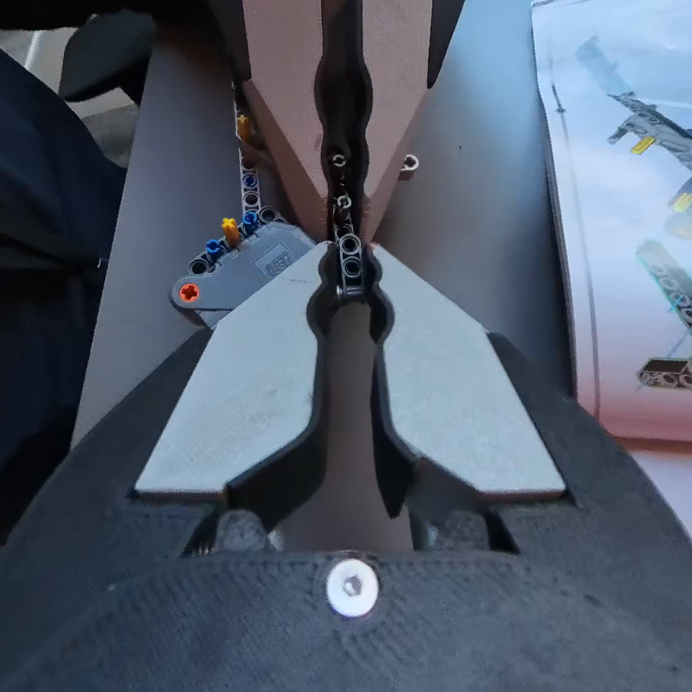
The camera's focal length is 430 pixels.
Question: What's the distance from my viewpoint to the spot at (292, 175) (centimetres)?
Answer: 14.1 cm, roughly.

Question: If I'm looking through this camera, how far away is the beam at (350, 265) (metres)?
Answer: Close to 0.142 m.

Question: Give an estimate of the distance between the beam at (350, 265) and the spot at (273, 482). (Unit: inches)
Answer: Approximately 3.4 in.

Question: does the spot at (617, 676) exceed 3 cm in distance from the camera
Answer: Yes

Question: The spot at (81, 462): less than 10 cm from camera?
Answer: Yes

